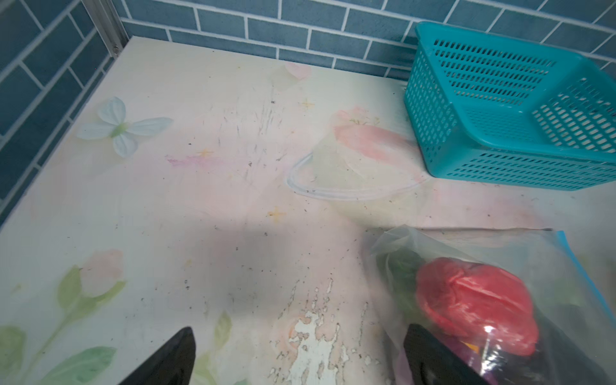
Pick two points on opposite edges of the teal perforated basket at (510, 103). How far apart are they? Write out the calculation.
True span ≈ 26.0 cm
Edges: (505, 183), (520, 40)
Apparent span = √((520 − 505)² + (183 − 40)²) = 144 px
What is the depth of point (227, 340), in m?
0.22
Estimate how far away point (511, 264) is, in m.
0.30
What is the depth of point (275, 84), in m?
0.41
